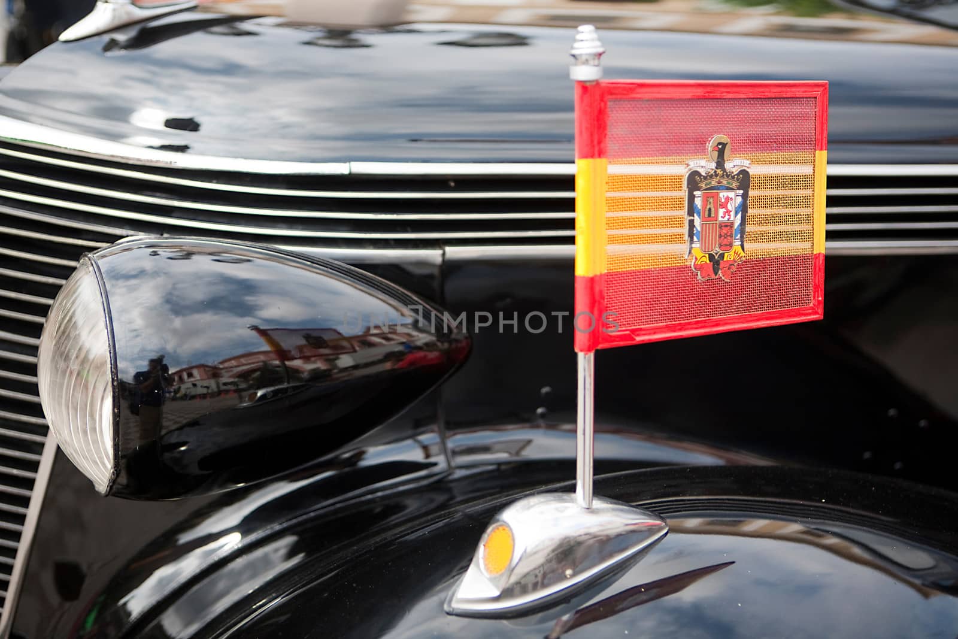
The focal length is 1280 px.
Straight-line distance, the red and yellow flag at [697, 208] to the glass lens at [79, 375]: 51cm.
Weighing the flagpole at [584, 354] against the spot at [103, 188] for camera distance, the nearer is the flagpole at [584, 354].
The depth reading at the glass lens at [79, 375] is 101cm.
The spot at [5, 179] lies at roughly 126cm from the camera.
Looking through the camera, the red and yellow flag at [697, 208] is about 101cm away.
